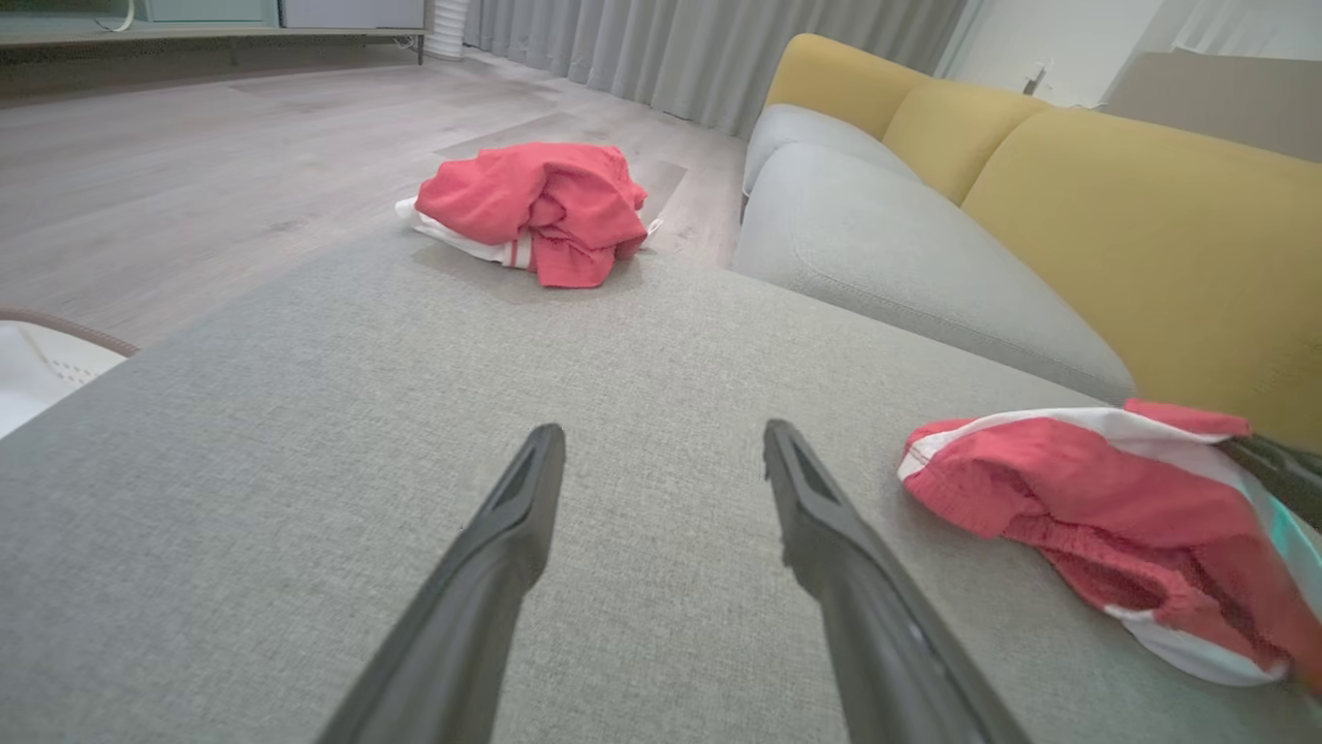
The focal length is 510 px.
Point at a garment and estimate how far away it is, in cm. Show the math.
Position in the image: (1103, 484)
Endpoints: (1091, 602), (1211, 413)
Size in the image = sqrt((1211 - 1091)^2 + (602 - 413)^2) = 224 px
Physical size: about 10.4 cm
Depth = focal length * physical size / size in the image = 510 * 10.4 / 224 = 23.7 cm
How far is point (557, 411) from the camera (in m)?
0.25
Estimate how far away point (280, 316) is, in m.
0.27
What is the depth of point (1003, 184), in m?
1.33
